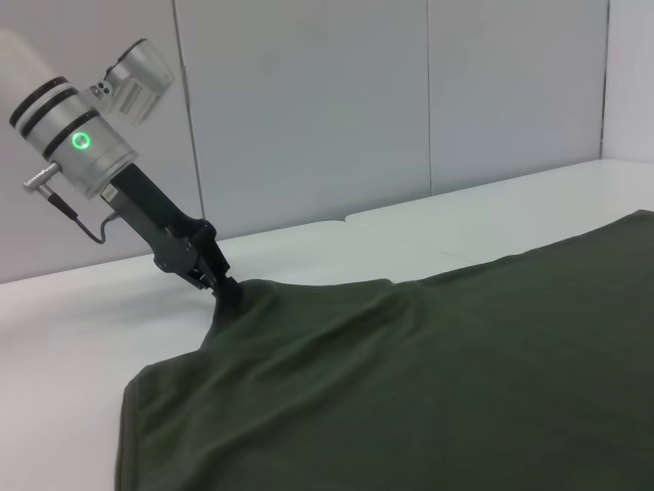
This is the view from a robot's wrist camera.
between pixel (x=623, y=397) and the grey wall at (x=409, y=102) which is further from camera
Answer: grey wall at (x=409, y=102)
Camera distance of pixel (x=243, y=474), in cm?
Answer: 32.5
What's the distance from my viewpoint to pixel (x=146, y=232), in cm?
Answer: 57.4
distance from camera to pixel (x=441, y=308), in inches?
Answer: 20.6
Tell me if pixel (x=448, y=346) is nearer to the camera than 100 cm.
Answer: Yep
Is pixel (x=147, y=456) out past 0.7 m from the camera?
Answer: Nope
